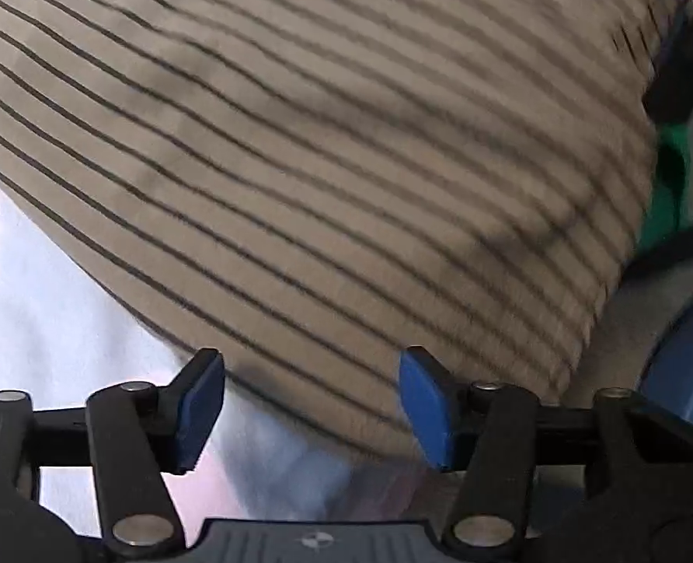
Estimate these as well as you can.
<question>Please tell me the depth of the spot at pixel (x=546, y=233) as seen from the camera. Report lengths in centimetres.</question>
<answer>About 18 centimetres</answer>
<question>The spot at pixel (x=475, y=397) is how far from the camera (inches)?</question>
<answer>About 4 inches</answer>
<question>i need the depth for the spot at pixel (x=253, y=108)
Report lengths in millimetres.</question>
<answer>About 191 millimetres</answer>
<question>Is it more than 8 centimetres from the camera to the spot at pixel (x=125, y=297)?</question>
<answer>Yes</answer>
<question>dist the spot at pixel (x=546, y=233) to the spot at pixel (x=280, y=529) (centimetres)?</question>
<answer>About 14 centimetres</answer>
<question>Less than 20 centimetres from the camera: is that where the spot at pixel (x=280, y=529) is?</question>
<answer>Yes</answer>
